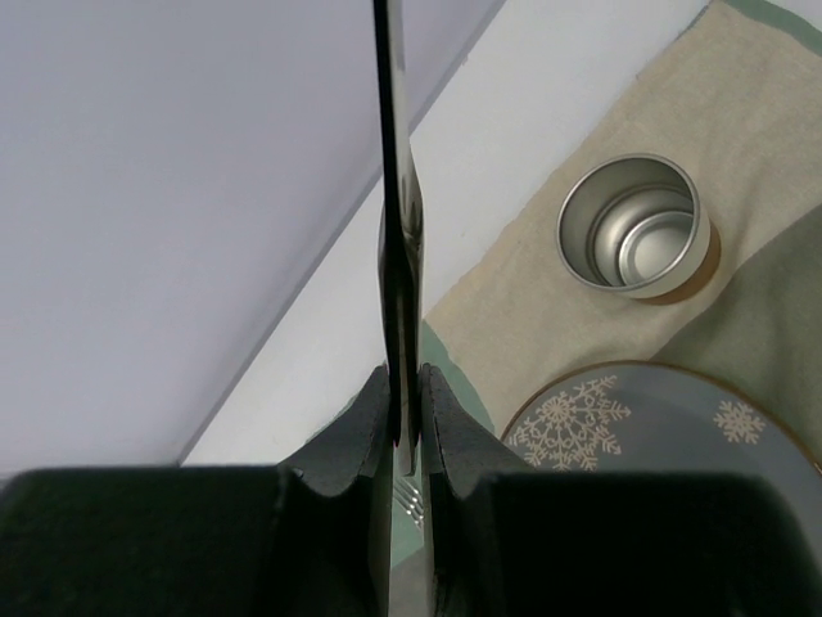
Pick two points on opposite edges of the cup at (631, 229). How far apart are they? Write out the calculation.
True span ~ 9.5 cm
Edge pixels: (601, 164), (666, 302)
Apparent span = sqrt((666 - 601)**2 + (302 - 164)**2) = 153 px
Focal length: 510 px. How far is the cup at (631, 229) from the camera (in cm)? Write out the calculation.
Distance = focal length * true span / apparent span = 510 * 9.5 / 153 = 31.7 cm
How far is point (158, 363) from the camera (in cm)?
64.3
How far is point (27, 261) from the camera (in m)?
0.472
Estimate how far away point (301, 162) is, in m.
0.529
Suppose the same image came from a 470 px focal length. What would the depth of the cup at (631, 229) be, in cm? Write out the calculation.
Distance = focal length * true span / apparent span = 470 * 9.5 / 153 = 29.2 cm
